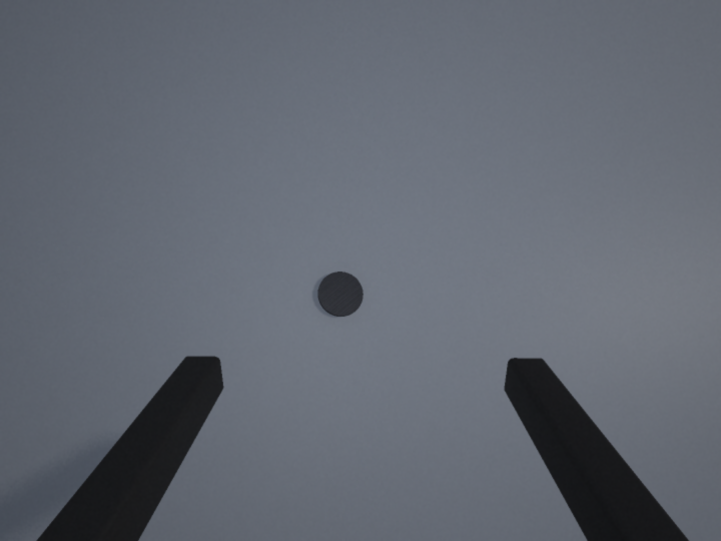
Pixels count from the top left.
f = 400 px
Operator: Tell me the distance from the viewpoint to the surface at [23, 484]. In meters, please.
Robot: Around 0.151 meters
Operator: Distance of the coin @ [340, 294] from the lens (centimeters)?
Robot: Around 19.4 centimeters
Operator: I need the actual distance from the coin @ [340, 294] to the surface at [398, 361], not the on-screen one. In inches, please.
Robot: Around 1.7 inches
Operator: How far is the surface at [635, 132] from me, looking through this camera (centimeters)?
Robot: Around 26.5 centimeters
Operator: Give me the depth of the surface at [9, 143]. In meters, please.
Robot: Around 0.185 meters
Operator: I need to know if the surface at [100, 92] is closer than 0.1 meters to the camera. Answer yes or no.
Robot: No
